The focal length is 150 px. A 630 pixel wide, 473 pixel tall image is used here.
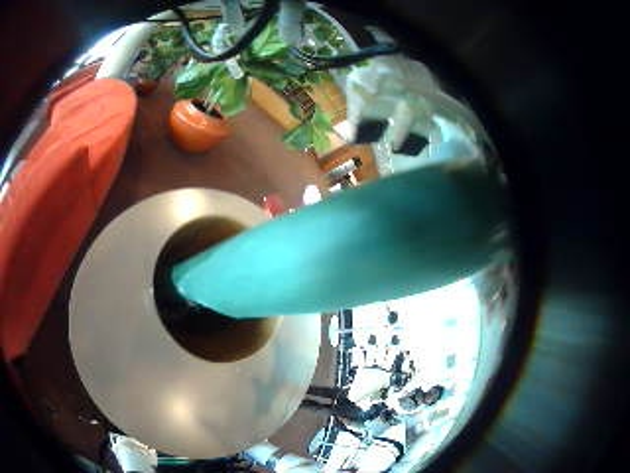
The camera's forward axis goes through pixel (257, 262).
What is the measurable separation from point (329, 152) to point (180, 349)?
25.953 ft

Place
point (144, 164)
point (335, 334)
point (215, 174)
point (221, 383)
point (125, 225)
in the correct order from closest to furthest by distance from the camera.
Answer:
point (125, 225)
point (221, 383)
point (144, 164)
point (215, 174)
point (335, 334)

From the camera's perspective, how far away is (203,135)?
102.5 cm

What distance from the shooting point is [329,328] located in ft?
8.011

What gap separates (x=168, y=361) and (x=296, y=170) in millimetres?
4357

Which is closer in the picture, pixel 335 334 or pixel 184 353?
pixel 184 353

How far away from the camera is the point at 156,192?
985mm

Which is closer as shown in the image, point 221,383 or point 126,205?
point 221,383

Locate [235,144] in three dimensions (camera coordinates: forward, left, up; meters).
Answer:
(1.907, 0.337, 1.841)

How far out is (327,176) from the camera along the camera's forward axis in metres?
6.001

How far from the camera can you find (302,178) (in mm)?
3586

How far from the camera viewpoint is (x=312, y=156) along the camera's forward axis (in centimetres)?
596.9

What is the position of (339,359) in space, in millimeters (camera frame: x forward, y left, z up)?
(2407, -1692, -1994)

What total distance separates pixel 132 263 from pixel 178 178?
1263mm

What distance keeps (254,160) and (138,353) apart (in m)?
2.708

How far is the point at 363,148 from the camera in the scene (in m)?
4.274

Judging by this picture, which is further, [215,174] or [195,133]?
[215,174]

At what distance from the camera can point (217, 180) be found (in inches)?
57.93

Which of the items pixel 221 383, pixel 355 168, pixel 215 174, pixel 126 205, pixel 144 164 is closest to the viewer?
pixel 221 383

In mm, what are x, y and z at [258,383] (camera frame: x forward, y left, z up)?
(376, -7, -377)

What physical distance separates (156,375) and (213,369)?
140 mm

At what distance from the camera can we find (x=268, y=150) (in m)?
2.685

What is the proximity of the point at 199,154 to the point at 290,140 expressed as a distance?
3.348ft
